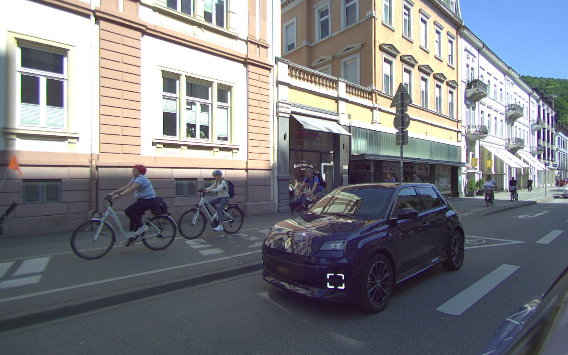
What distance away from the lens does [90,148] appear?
8.19m

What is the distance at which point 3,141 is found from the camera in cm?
709

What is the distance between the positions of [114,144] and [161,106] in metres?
1.97

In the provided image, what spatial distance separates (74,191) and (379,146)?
1475 centimetres

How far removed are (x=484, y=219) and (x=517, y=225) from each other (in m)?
1.57

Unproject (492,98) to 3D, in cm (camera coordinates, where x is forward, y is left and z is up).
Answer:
(3196, -2313, 790)

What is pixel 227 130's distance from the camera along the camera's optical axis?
439 inches

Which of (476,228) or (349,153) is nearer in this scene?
(476,228)

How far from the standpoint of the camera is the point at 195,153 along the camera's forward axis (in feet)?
33.6

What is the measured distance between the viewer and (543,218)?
11.9m

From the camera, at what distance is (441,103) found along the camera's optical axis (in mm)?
23733

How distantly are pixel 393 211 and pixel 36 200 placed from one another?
851 cm

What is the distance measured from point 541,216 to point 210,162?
13863 millimetres

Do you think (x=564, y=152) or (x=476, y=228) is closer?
(x=476, y=228)

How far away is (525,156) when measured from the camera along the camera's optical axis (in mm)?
38334

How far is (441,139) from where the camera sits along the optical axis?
2251 centimetres

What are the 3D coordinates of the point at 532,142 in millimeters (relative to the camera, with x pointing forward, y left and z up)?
(44324, -38021, 4603)

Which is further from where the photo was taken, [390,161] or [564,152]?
[564,152]

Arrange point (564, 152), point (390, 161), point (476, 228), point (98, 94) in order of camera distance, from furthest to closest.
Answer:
point (564, 152) > point (390, 161) > point (476, 228) > point (98, 94)

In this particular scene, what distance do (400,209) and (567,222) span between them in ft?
34.7

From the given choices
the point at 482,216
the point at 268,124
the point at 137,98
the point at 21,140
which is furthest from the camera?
the point at 482,216

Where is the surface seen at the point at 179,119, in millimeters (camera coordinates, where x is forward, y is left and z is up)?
(9942, 3424, 1775)

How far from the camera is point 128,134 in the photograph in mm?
8731
